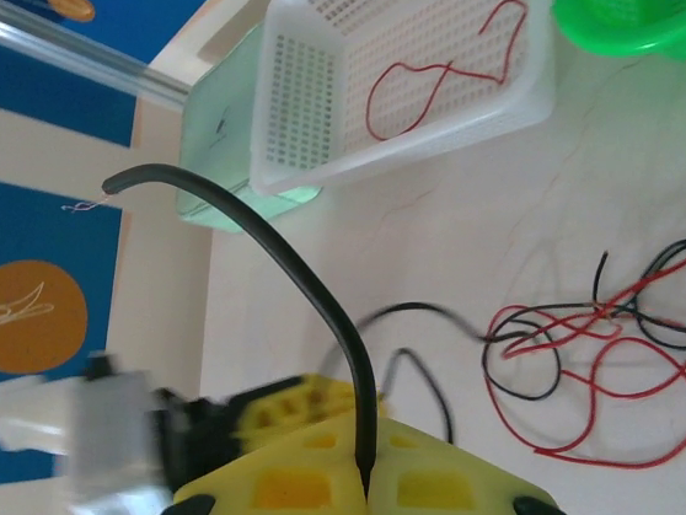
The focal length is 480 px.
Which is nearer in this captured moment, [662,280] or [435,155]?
[662,280]

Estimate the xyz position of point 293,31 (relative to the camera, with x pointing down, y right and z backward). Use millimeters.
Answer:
(-275, -60, -594)

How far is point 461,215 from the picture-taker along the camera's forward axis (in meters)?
0.46

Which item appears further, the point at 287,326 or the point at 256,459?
the point at 287,326

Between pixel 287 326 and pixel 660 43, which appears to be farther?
pixel 287 326

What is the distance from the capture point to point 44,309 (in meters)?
0.71

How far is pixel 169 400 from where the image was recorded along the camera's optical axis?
228 millimetres

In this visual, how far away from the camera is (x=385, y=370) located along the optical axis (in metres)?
0.49

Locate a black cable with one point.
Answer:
[289, 268]

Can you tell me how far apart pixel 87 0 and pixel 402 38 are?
469mm

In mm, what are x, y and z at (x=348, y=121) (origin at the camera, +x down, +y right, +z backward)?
(-167, 7, -597)

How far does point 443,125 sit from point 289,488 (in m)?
0.32

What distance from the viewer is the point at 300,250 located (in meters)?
0.64

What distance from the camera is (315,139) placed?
589 millimetres

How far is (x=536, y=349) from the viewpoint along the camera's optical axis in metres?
0.38

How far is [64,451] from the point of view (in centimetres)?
14.4

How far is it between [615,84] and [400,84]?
0.23m

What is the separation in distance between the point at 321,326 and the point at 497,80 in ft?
1.08
